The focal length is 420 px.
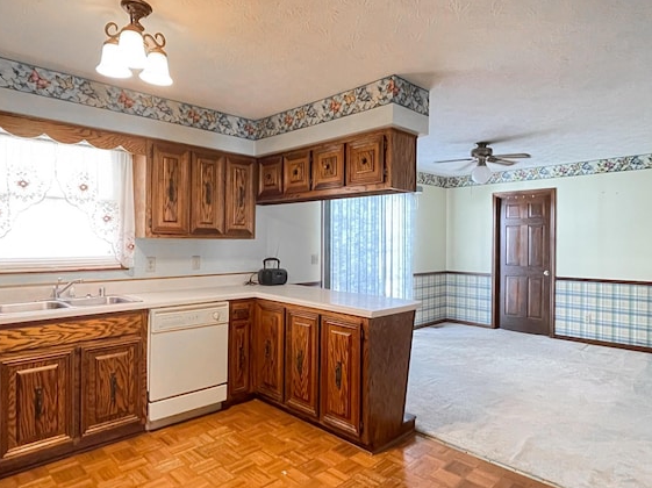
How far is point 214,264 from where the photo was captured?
3763 mm

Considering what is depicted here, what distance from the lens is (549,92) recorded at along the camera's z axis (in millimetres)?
2992

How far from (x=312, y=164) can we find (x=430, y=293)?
3930mm

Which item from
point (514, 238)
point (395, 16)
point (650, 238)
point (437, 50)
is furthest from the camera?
point (514, 238)

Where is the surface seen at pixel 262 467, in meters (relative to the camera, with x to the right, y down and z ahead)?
(-0.37, 1.29, 2.45)

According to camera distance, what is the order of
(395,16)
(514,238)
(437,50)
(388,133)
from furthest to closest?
(514,238), (388,133), (437,50), (395,16)

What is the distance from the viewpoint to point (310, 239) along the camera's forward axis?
4.47m

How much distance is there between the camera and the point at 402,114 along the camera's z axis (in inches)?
110

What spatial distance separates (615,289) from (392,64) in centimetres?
463

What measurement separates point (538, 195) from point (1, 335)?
616 centimetres

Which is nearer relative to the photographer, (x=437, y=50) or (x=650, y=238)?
(x=437, y=50)

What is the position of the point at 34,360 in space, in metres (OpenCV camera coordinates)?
(-1.64, 0.66, 2.35)

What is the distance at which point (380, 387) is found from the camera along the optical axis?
8.81 feet

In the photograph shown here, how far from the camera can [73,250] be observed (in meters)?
2.99

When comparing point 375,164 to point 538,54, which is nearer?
point 538,54

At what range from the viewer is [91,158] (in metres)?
3.05

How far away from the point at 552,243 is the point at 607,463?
3824 millimetres

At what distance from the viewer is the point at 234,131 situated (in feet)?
12.2

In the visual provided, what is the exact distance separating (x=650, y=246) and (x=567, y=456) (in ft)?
12.0

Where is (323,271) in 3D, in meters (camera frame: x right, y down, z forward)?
(-0.03, 0.30, 4.69)

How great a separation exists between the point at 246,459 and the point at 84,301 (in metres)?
1.53

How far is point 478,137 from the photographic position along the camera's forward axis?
4308 mm

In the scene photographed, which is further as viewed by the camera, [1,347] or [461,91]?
[461,91]
